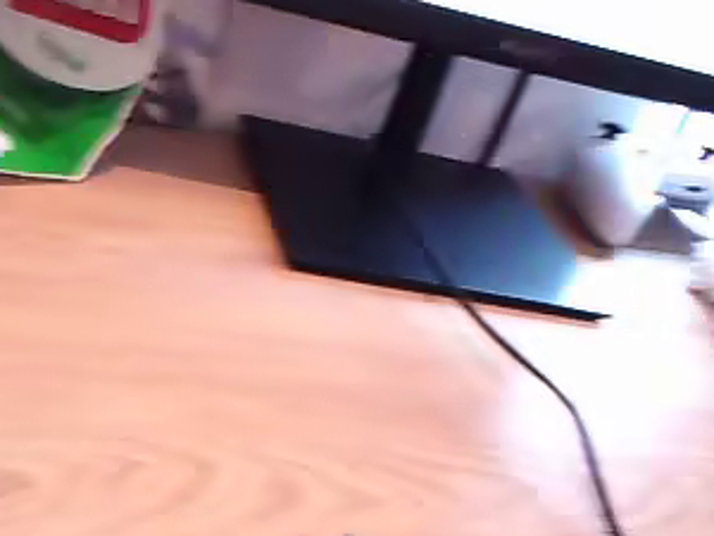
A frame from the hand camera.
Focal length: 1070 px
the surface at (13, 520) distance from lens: 12.0 inches.
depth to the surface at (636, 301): 24.1 inches.
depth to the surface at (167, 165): 22.5 inches.
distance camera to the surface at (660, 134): 29.5 inches.
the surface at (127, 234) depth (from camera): 19.2 inches.
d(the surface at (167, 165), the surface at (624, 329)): 10.1 inches.
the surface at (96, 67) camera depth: 21.0 inches.
